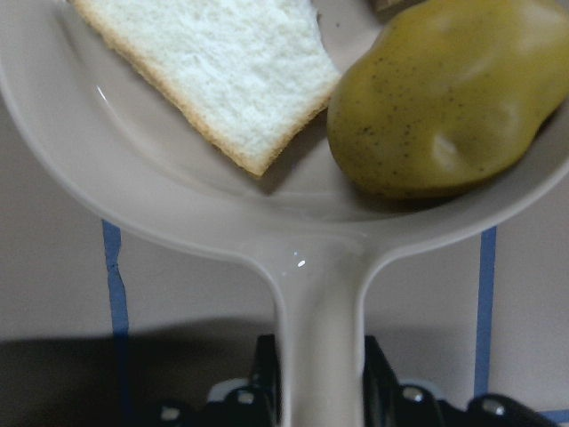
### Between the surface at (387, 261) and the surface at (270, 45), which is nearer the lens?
the surface at (387, 261)

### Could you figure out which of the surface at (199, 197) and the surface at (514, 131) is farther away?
the surface at (199, 197)

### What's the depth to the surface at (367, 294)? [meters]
approximately 0.268 meters

